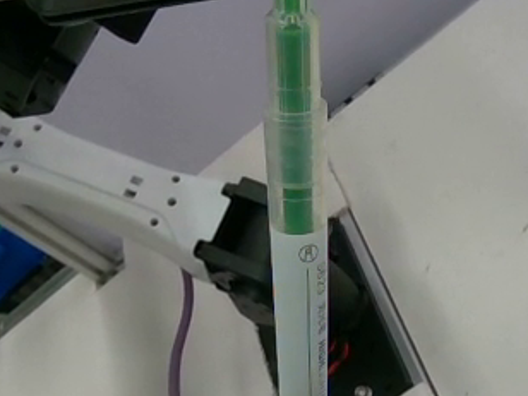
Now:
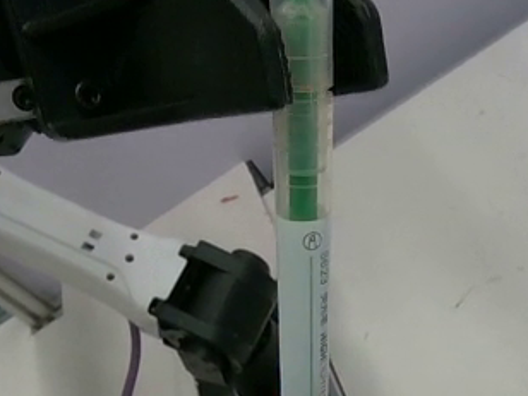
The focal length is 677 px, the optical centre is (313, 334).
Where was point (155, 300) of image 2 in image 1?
[199, 243]
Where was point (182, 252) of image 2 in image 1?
[225, 191]
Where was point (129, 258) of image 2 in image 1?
[171, 201]
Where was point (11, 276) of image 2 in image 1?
[71, 233]
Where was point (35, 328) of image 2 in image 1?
[99, 283]
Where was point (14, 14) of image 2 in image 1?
moved
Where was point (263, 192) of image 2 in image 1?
hidden
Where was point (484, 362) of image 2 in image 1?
out of view
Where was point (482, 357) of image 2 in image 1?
out of view
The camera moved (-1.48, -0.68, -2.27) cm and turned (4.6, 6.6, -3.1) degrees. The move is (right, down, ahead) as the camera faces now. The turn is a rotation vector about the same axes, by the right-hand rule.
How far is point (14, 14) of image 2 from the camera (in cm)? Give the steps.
In image 1: it moved, so can't triangulate
Depth by eye ≈ 14.6 cm
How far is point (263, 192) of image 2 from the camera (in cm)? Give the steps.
In image 1: hidden, so can't triangulate
Depth by eye ≈ 73.1 cm
